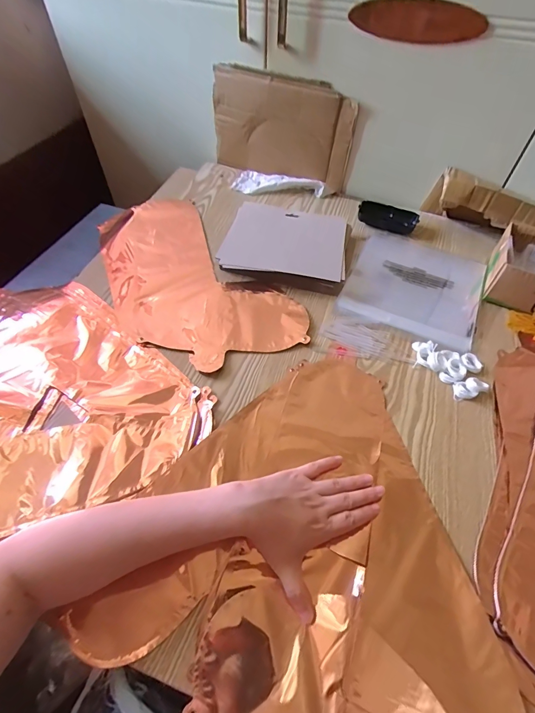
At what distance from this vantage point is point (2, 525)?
369 millimetres

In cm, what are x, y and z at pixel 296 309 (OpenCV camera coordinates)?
(4.4, -7.2, 55.2)

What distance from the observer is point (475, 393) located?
464 millimetres

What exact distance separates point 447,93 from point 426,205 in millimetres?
188

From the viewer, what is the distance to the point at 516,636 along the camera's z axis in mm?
321

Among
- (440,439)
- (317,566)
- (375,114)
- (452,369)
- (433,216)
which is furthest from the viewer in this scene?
(433,216)

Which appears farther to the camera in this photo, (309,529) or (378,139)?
(378,139)

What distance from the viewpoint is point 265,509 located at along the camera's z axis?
1.108 feet

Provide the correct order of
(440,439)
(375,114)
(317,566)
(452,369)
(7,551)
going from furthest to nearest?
(375,114) → (452,369) → (440,439) → (317,566) → (7,551)

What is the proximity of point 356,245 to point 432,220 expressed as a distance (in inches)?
7.31

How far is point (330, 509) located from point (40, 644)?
0.780 metres

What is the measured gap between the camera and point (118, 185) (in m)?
1.082

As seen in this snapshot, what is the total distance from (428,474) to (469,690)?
0.183 metres

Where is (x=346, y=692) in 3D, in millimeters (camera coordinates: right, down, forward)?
(65, 275, 293)

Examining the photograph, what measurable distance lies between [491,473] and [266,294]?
1.274ft

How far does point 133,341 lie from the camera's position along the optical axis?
20.12 inches

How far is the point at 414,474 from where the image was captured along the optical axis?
409 millimetres

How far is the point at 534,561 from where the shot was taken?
358 mm

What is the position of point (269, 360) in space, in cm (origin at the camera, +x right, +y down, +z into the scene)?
(0.3, 0.5, 49.9)

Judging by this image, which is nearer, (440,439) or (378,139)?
(440,439)

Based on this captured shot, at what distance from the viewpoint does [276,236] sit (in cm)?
62.9

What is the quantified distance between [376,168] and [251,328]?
0.452 m

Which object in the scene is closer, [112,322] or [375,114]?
[112,322]
